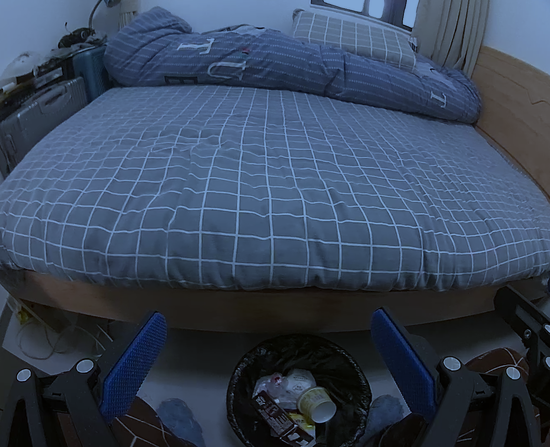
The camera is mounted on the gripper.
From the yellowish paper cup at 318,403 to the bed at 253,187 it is 49 cm.
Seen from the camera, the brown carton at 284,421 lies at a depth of 40 cm.
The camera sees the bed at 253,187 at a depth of 41 cm.
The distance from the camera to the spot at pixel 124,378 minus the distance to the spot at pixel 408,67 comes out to -85 cm.
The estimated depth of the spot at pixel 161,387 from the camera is 57 cm.
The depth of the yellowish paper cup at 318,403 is 47 cm.
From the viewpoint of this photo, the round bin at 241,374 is 42 cm away.
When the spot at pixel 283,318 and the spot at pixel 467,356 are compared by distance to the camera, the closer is the spot at pixel 283,318.
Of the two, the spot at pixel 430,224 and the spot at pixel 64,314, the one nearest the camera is the spot at pixel 430,224.
